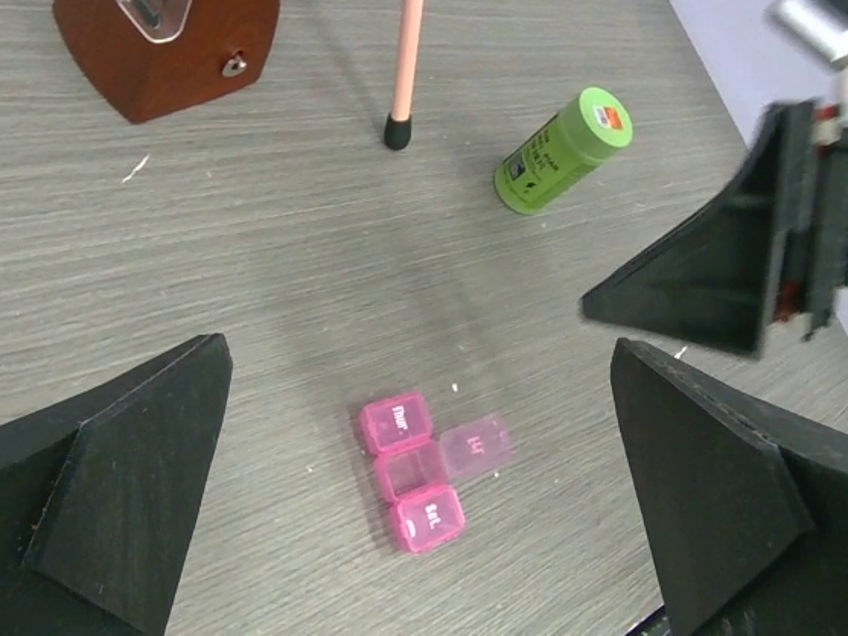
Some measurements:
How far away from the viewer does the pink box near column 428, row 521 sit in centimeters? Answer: 37.0
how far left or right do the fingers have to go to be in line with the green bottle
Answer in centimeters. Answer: right 10.8
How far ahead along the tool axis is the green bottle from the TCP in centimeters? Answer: 28.4
